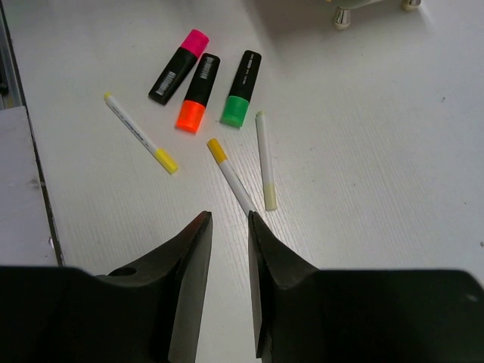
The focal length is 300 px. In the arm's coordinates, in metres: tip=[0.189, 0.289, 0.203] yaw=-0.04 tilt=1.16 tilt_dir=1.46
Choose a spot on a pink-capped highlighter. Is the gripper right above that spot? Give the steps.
Pink-capped highlighter: pixel (187, 54)
Going straight down, the gripper lands at: (210, 245)
Error right in the picture ≈ -0.038 m
Error up in the picture ≈ 0.226 m
Picture right, in the arm's axes = (cos(yaw), sin(yaw)) = (cos(-0.04), sin(-0.04)) = (0.999, -0.040)
Picture up, in the arm's axes = (-sin(yaw), cos(yaw)) = (0.040, 0.999)
Move = error right * picture right + error up * picture up = -0.038 * (0.999, -0.040) + 0.226 * (0.040, 0.999) = (-0.029, 0.227) m
Goal = tip + move = (0.189, 0.289) + (-0.029, 0.227) = (0.160, 0.516) m
Length of the move = sqrt((-0.029)^2 + 0.227^2) = 0.229 m
Lined up (within 0.02 m)? 0.229 >= 0.02, so no
